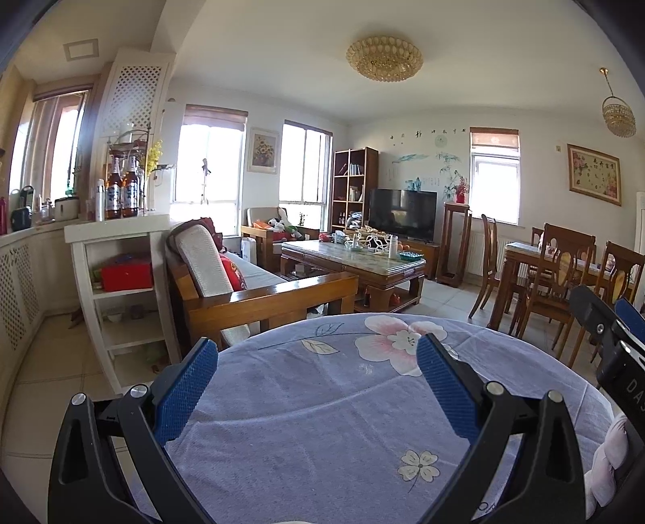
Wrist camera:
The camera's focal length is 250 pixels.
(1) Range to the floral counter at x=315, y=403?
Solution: 23.5 cm
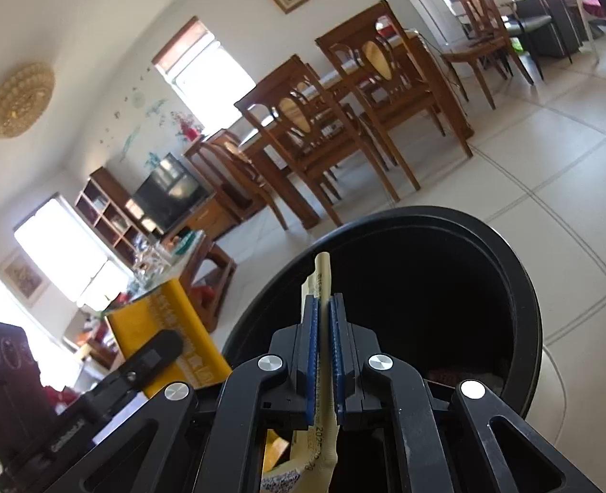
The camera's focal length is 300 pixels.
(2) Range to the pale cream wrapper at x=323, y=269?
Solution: 14.4 cm
